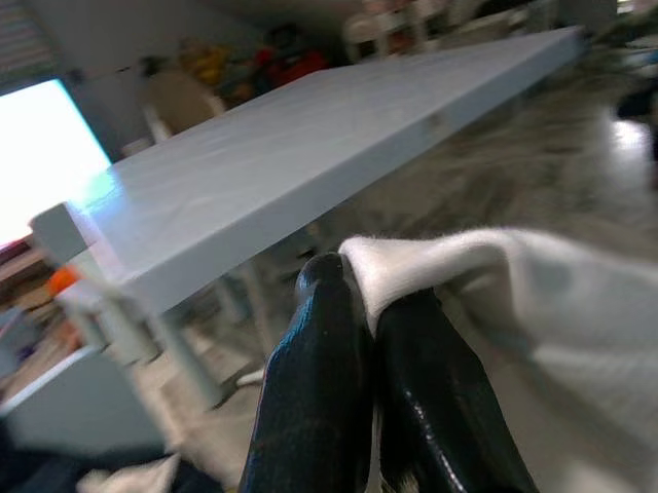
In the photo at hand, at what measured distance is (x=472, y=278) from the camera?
0.243 ft

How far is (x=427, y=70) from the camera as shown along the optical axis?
0.866m

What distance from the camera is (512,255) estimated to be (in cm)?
7.2

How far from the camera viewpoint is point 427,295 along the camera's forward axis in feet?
0.231

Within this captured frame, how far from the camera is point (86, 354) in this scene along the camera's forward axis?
1.494 feet

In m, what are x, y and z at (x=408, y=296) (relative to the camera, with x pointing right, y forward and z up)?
(0.013, 0.071, -0.008)

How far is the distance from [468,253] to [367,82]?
891mm

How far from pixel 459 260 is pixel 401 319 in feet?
0.049

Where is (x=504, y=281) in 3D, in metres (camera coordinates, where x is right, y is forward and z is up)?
(0.030, 0.073, -0.006)

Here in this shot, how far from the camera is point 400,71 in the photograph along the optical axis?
0.923 m

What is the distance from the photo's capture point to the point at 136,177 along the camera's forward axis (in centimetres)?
74.9

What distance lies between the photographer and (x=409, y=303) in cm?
6.9

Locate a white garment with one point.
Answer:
(535, 309)

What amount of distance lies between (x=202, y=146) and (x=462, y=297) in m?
0.795
